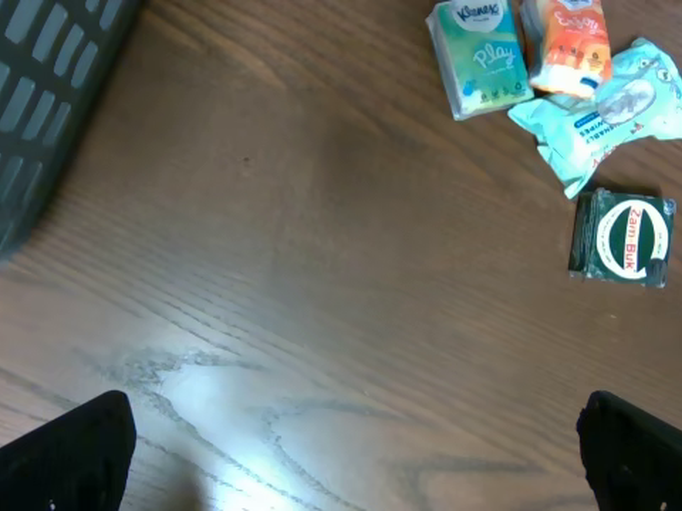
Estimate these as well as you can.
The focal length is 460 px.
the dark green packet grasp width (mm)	65
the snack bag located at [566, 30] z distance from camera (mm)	288
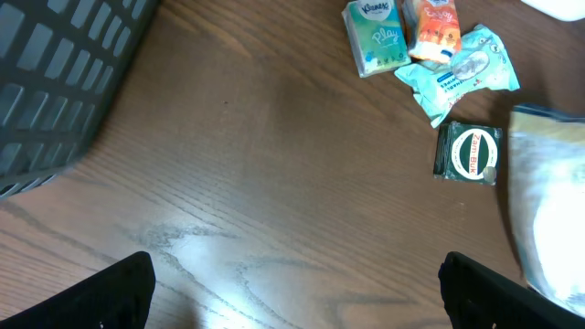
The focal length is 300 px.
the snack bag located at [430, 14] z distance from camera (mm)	290
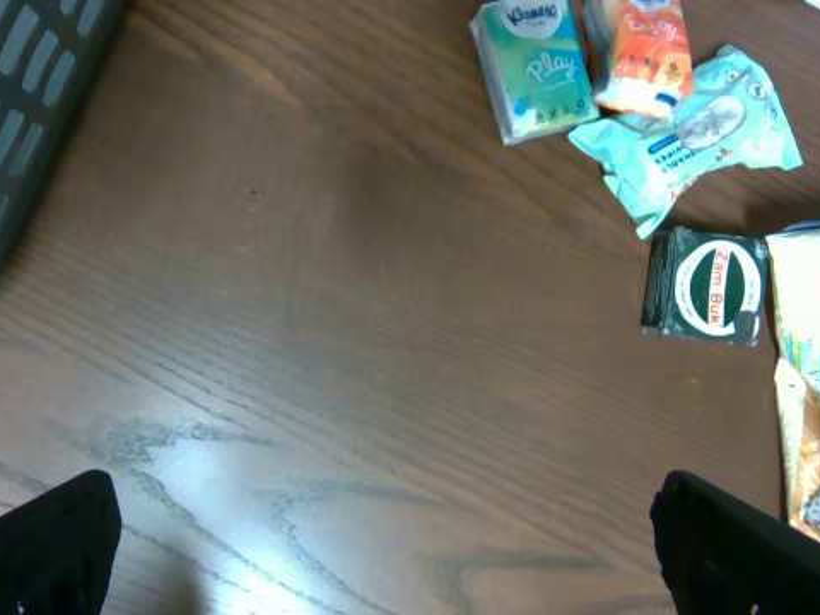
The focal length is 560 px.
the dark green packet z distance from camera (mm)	322
